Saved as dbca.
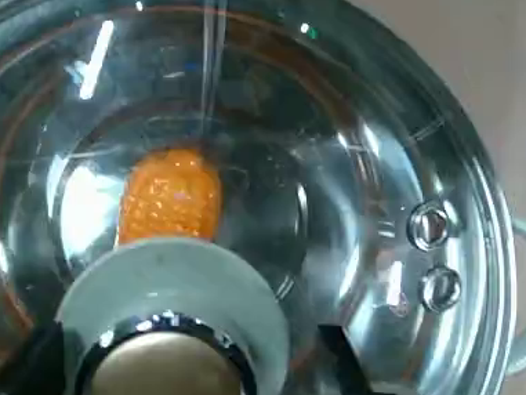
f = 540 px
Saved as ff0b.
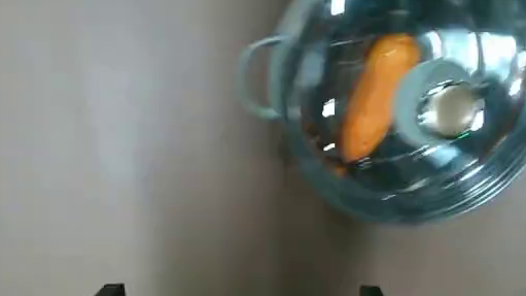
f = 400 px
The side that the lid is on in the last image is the right.
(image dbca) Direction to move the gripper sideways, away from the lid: right.
